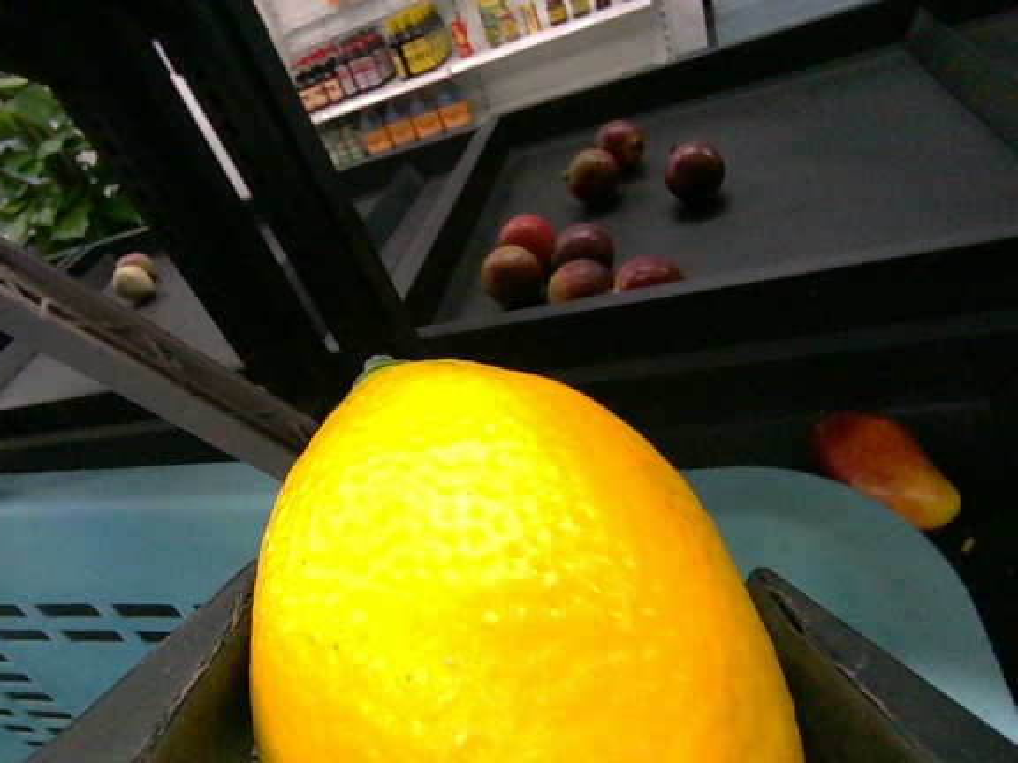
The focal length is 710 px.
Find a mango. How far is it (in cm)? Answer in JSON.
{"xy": [524, 585], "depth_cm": 6.7}
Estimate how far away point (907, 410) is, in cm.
58.3
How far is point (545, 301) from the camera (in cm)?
91.0
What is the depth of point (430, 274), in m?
1.021
